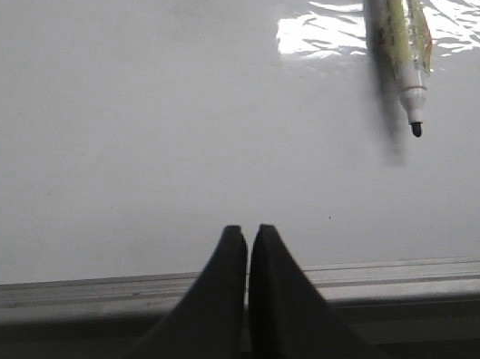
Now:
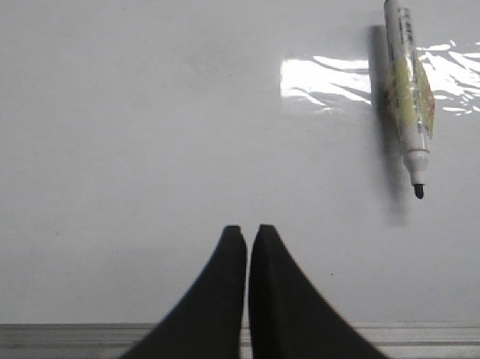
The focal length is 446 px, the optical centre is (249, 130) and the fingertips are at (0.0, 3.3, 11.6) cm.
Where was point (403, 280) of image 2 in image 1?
[402, 219]
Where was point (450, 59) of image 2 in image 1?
out of view
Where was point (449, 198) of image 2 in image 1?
[448, 135]
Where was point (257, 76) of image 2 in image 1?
[246, 23]
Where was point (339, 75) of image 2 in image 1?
[332, 17]
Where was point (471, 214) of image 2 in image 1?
[471, 150]
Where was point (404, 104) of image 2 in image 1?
[399, 41]
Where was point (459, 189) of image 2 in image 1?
[458, 125]
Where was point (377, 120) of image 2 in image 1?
[372, 60]
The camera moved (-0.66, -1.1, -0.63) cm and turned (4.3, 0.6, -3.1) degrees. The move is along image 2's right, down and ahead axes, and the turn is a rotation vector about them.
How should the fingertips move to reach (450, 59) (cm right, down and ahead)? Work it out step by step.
Same point in image 1: out of view, so can't triangulate
Estimated depth: about 29.4 cm
Right of the camera: about 13.1 cm
Down from the camera: about -4.7 cm
From the fingertips = (right, down, depth) - fingertips = (13.1, -4.7, 29.4) - (0.0, 3.3, 11.6) = (13.1, -8.0, 17.8) cm
Between the fingers? no
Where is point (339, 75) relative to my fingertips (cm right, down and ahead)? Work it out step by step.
Same point in image 1: (332, 17)
Lens distortion: small
With the camera's turn undone = (332, 17) rotated by (-4.3, -0.6, 3.1) degrees = (331, 57)
Shift in y = 57 - 75 = -18 px
Pixels from centre = 57 - 130 = -73 px
Depth = (focal length * move down - pixels from centre * move ahead) / shift = (446 * (-1.1) - (-73) * (-0.63)) / (-18) = (-490.6 - 45.99) / (-18) = -536.59 / (-18) = 29.8 cm
Right of the camera = (x - centre x) * depth / focal length = (339 - 249) * 29.8 / 446 = 6.0 cm
Down from the camera = (y - centre y) * depth / focal length = (75 - 130) * 29.8 / 446 = -3.7 cm
From the fingertips = (right, down, depth) - fingertips = (6.0, -3.7, 29.8) - (0.0, 3.3, 11.6) = (6.0, -7.0, 18.2) cm
Between the fingers? no
